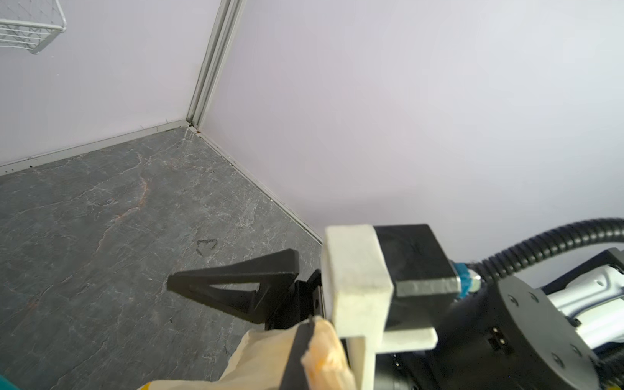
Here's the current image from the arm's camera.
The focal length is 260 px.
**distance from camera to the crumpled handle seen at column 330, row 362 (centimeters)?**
7.3 cm

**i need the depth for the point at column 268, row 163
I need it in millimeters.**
762 mm

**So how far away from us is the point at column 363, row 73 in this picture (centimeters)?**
58.9 cm

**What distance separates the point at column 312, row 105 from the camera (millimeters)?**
655 mm

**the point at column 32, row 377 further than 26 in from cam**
nope

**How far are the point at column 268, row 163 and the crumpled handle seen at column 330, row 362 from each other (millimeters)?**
714 mm

